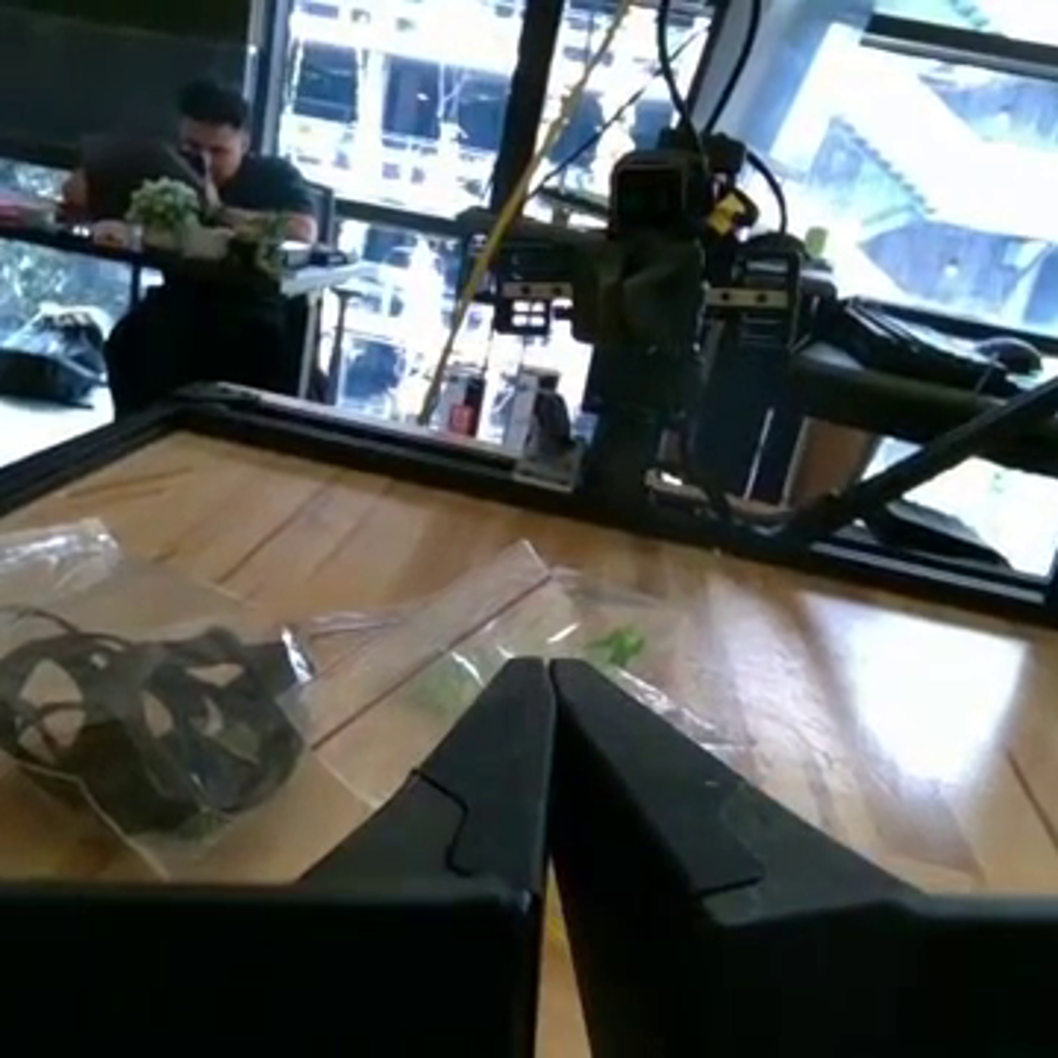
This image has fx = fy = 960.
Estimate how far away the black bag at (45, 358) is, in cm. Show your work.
Physical span ≈ 36.2 cm
Edges: (45, 310), (45, 401)
Span in the image = 401 − 310 = 91 px
Depth = focal length × physical span ÷ span in the image = 960 × 36.2 ÷ 91 = 381.9 cm
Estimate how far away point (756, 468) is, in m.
1.268
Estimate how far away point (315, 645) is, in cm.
47.8
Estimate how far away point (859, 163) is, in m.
2.682
